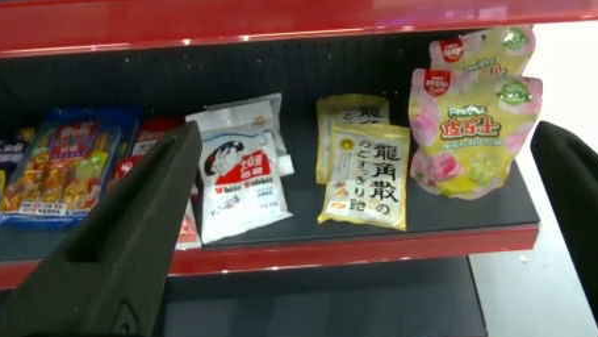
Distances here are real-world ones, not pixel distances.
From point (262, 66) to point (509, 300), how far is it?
0.824m

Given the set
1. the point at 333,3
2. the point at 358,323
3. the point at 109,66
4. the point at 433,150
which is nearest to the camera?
the point at 333,3

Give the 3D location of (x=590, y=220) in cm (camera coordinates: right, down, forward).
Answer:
(6.7, 1.2, 9.6)

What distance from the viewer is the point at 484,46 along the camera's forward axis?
2.024 feet

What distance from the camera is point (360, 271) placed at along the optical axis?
102.7cm

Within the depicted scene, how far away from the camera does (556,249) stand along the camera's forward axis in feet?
3.622

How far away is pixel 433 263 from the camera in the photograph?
3.333 feet

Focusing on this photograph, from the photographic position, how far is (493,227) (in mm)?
646

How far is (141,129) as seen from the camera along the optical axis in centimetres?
82.3

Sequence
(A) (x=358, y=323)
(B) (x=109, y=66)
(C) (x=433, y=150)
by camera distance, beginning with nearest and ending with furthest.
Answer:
(C) (x=433, y=150)
(B) (x=109, y=66)
(A) (x=358, y=323)

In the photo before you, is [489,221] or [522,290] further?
[522,290]

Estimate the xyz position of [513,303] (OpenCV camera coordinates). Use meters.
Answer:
(0.531, 0.333, 1.049)

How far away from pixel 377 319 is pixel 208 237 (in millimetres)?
486

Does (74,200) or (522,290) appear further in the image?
(522,290)

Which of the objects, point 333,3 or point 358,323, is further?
point 358,323

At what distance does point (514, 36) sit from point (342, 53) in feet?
0.921

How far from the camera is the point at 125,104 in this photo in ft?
2.739

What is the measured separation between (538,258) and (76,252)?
123.1cm

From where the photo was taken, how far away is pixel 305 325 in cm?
98.2

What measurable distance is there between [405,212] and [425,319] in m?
0.419

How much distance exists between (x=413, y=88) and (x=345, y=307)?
0.584 metres

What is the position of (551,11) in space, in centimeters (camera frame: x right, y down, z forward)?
(19.8, -12.3, 32.2)

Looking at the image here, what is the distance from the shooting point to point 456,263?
3.312 feet
